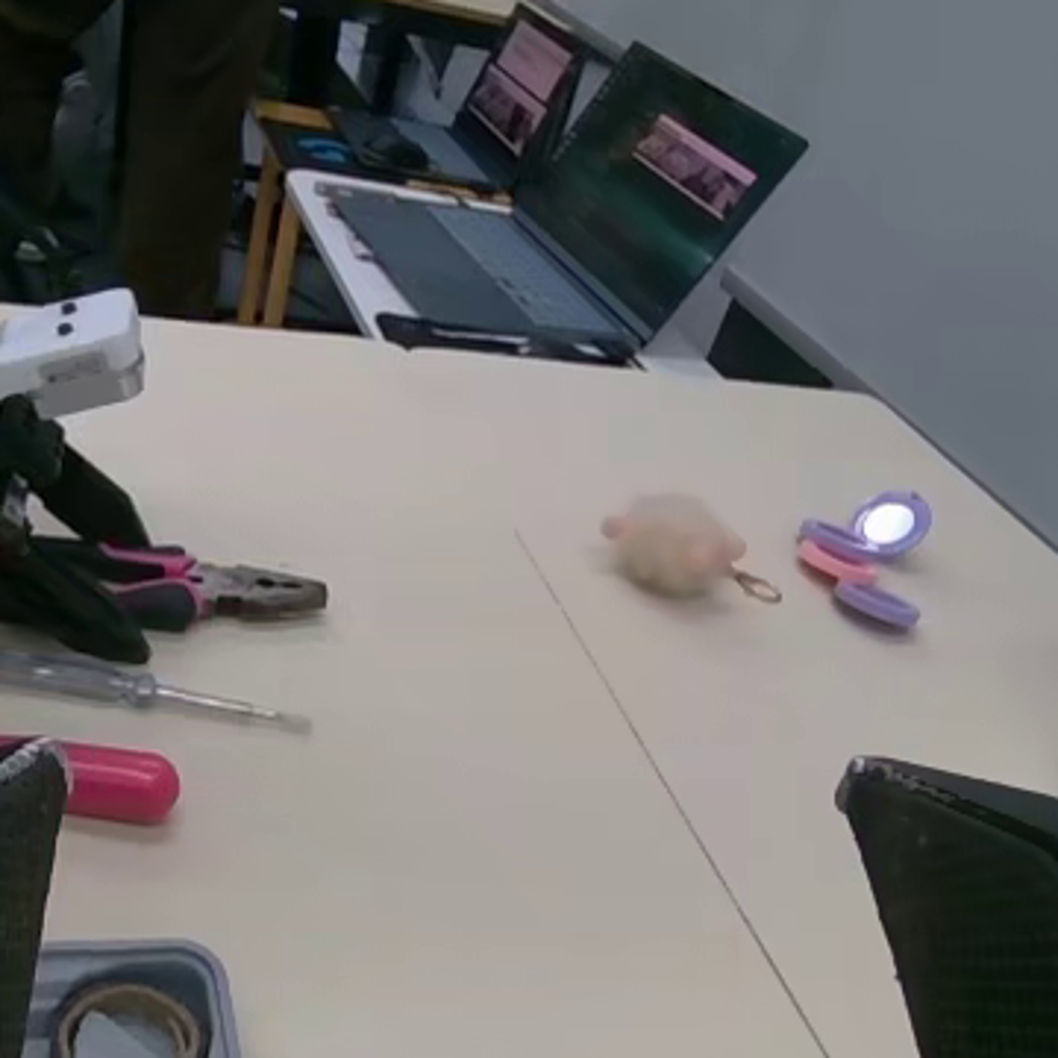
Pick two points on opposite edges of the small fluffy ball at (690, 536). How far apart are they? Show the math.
Real span ≈ 4.8 cm
Opposite edges: (690, 498), (690, 598)
Apparent span = 598 − 498 = 100 px
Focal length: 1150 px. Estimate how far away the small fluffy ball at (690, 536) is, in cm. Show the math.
Distance = focal length × real span / apparent span = 1150 × 4.8 / 100 = 55.2 cm
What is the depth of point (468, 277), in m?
1.099
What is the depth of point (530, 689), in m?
0.510
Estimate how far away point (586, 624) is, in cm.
56.0
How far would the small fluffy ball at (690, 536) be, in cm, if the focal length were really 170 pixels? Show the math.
Distance = focal length × real span / apparent span = 170 × 4.8 / 100 = 8.2 cm
